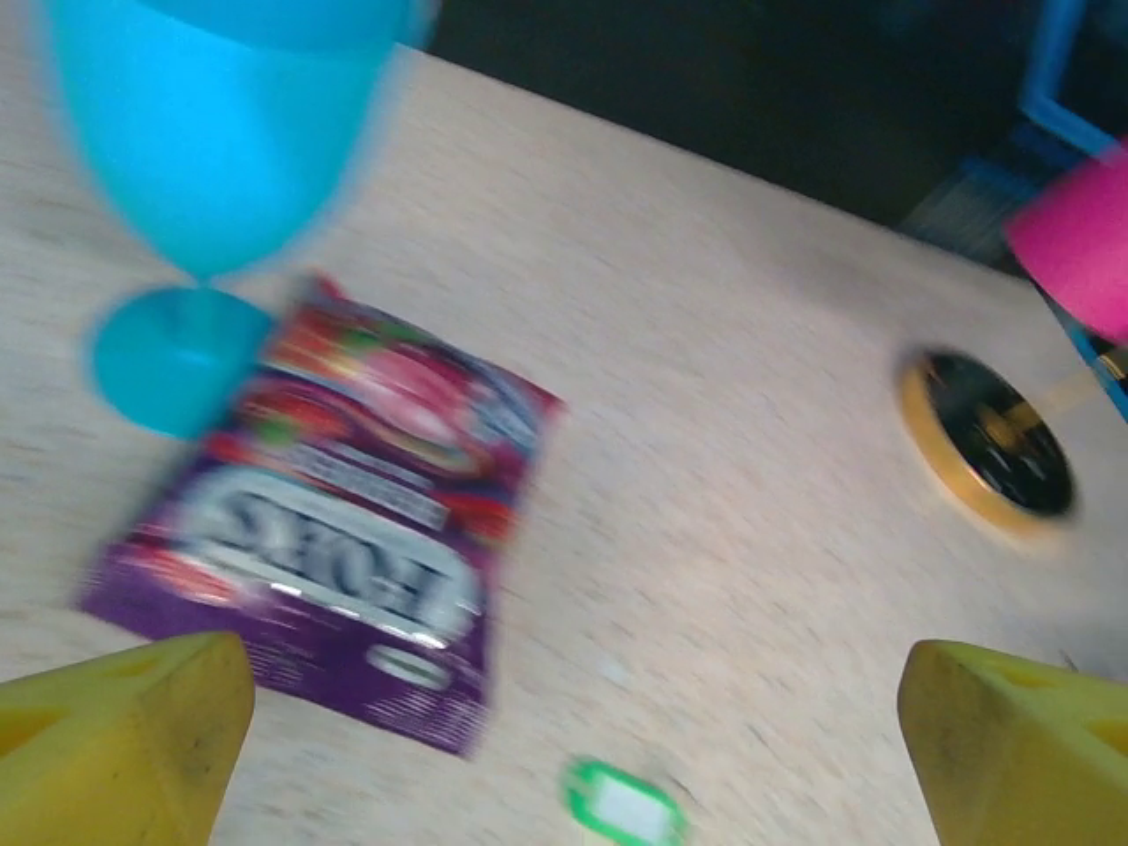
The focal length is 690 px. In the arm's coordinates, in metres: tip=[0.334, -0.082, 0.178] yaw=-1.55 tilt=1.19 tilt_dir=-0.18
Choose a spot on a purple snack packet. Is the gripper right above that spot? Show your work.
Purple snack packet: pixel (351, 513)
Where the gripper would land: (328, 830)
Offset right in the image ≈ -0.019 m (measured in the arm's xy plane; from this camera angle, the point appears right of the landing spot)
Offset up in the image ≈ 0.090 m
Image right, in the arm's axes = (cos(yaw), sin(yaw)) = (cos(-1.55), sin(-1.55)) = (0.021, -1.000)
Image up, in the arm's axes = (-sin(yaw), cos(yaw)) = (1.000, 0.021)
Move = offset right × image right + offset up × image up = -0.019 × (0.021, -1.000) + 0.090 × (1.000, 0.021) = (0.090, 0.021) m
Goal = tip + move = (0.334, -0.082) + (0.090, 0.021) = (0.424, -0.061) m
Distance to move = √(0.090² + 0.021²) = 0.092 m
Lined up (within 0.02 m)? 0.092 ≥ 0.02, so no
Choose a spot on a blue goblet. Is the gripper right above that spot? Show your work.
Blue goblet: pixel (214, 159)
Where the gripper would land: (328, 830)
Offset right in the image ≈ -0.079 m
Offset up in the image ≈ 0.114 m
Image right, in the arm's axes = (cos(yaw), sin(yaw)) = (cos(-1.55), sin(-1.55)) = (0.021, -1.000)
Image up, in the arm's axes = (-sin(yaw), cos(yaw)) = (1.000, 0.021)
Move = offset right × image right + offset up × image up = -0.079 × (0.021, -1.000) + 0.114 × (1.000, 0.021) = (0.112, 0.081) m
Goal = tip + move = (0.334, -0.082) + (0.112, 0.081) = (0.446, -0.001) m
Distance to move = √(0.112² + 0.081²) = 0.138 m
Lined up (within 0.02 m)? 0.138 ≥ 0.02, so no
